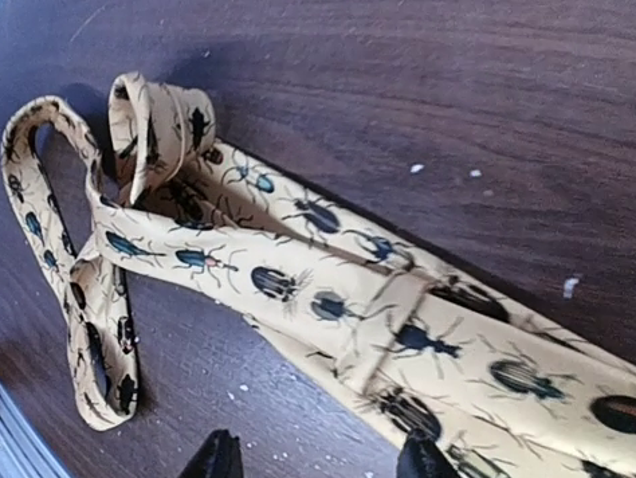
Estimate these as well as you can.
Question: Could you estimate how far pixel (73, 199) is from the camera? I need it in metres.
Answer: 0.287 m

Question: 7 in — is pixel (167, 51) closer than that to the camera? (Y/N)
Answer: N

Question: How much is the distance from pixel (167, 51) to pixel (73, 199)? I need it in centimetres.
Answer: 12.8 cm

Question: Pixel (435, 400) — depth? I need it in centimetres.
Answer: 14.2 cm

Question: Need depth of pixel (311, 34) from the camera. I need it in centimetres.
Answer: 18.2 cm

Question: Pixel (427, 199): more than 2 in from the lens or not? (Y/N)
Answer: Y

